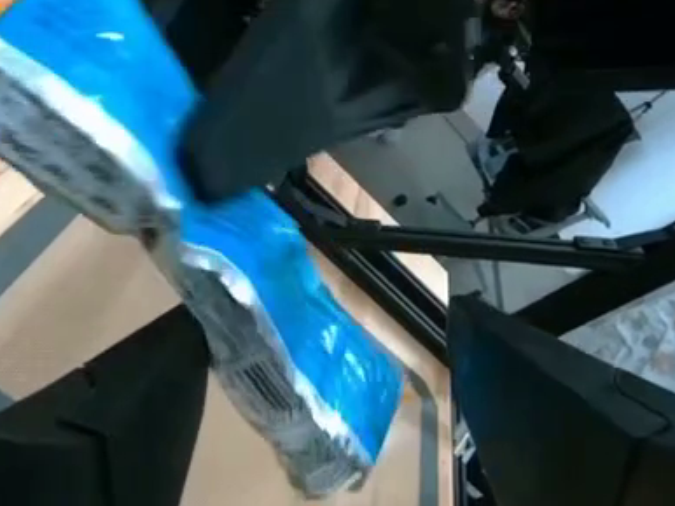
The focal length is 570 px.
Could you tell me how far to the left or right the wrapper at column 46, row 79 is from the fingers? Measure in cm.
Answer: Left by 4.3 cm.
